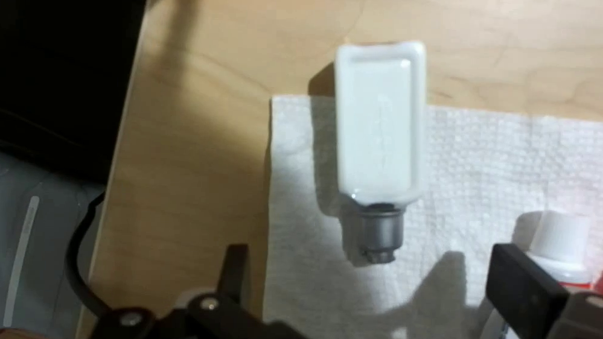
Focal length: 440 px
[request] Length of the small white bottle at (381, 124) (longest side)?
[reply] roughly 0.079 meters
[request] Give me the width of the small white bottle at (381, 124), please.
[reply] roughly 0.031 meters
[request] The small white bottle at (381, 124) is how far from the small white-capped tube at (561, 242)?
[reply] roughly 0.080 meters
